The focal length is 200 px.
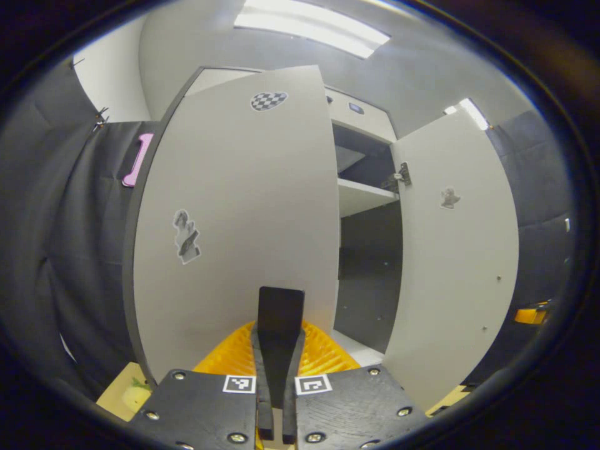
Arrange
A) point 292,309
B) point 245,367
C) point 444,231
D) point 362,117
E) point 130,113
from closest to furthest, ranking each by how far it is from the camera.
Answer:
point 245,367 → point 292,309 → point 444,231 → point 362,117 → point 130,113

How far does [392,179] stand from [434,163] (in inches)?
2.29

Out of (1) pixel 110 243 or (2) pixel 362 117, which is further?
(1) pixel 110 243

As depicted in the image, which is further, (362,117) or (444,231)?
(362,117)

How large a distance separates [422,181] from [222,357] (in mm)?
223

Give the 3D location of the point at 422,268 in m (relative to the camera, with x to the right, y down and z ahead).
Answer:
(0.117, 0.045, 0.158)

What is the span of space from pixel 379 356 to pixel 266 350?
0.158 metres

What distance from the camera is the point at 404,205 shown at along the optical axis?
18.6 centimetres

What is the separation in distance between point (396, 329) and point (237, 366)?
0.172 meters

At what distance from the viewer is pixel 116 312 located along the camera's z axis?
0.624 ft

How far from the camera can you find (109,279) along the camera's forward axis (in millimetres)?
198

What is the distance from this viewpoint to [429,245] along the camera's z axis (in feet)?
0.511

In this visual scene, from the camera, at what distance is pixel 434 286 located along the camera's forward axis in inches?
5.56

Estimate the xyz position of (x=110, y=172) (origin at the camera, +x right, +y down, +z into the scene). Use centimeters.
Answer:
(-33.7, -11.5, 22.7)

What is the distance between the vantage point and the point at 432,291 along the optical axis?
142 millimetres

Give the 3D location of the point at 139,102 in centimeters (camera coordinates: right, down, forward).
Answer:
(-67.2, -63.5, 49.2)

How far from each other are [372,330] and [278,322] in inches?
6.20

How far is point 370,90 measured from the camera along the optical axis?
0.344 metres

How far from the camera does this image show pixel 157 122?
0.293 meters

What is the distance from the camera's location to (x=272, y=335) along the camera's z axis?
0.330ft

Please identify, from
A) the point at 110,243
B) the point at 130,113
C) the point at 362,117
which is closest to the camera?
the point at 362,117

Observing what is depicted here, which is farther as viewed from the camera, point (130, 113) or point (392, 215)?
point (130, 113)

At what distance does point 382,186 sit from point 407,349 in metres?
0.206
